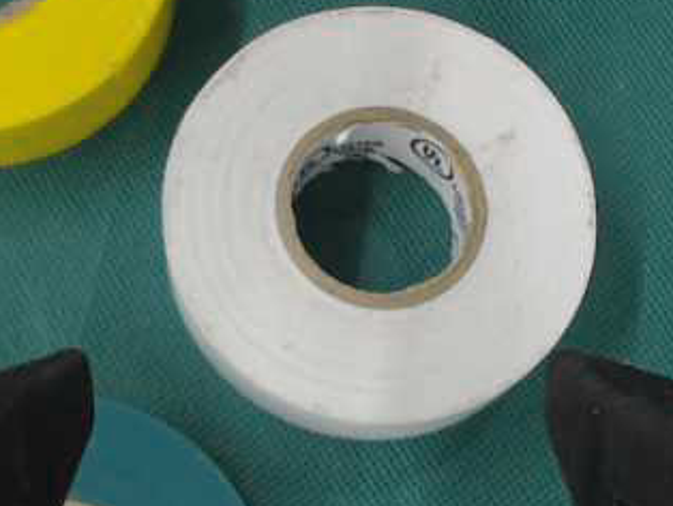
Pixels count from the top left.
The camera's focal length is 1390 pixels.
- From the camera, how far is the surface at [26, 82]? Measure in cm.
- The depth is 24 centimeters.
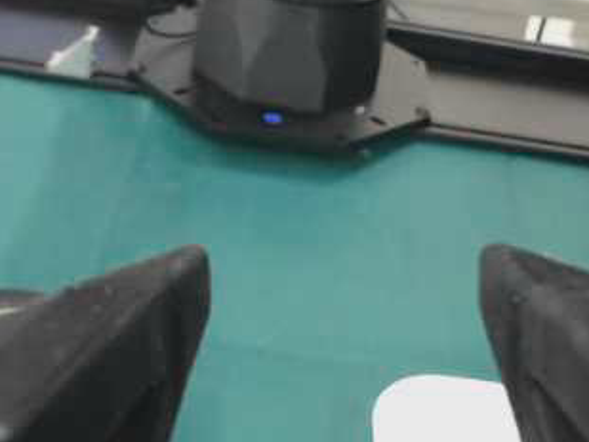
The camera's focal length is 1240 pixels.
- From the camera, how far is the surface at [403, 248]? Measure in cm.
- The depth is 71 centimeters.
